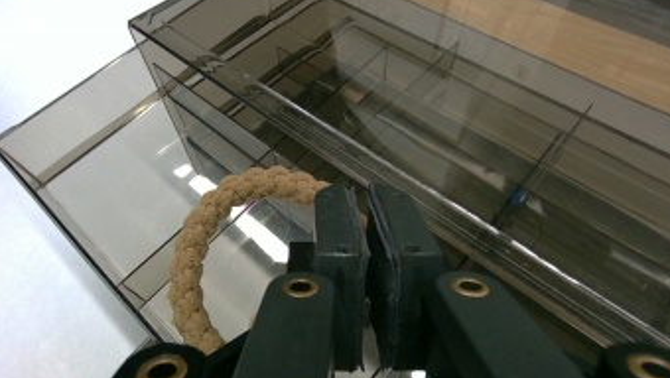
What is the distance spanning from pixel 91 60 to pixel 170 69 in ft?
0.653

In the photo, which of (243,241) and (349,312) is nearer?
(349,312)

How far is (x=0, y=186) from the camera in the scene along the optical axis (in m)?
0.250

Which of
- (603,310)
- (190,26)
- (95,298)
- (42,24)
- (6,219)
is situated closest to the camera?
(603,310)

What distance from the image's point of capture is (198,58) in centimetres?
15.1

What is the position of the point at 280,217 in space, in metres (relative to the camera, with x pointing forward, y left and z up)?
(0.233, 0.030, -0.016)

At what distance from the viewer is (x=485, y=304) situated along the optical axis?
0.068 meters

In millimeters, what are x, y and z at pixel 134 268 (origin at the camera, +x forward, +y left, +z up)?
(218, 104, -42)

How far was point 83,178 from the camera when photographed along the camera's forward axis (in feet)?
0.828

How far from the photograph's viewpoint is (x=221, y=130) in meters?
0.173

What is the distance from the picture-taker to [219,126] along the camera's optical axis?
0.171 m

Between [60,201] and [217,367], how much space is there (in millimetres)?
231

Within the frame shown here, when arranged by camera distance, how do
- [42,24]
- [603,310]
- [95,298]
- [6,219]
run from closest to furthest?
[603,310]
[95,298]
[6,219]
[42,24]

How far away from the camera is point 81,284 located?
8.44 inches

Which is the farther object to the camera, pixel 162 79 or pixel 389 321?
pixel 162 79

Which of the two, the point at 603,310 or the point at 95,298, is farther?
the point at 95,298

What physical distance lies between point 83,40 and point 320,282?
34.9cm

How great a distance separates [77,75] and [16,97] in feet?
0.141

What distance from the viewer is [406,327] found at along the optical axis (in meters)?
0.079

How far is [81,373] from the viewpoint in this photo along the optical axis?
7.46 inches

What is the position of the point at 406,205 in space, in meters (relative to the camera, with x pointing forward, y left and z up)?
(0.095, -0.016, -0.004)

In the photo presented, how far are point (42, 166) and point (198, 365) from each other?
0.458 feet

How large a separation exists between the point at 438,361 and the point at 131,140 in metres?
0.252
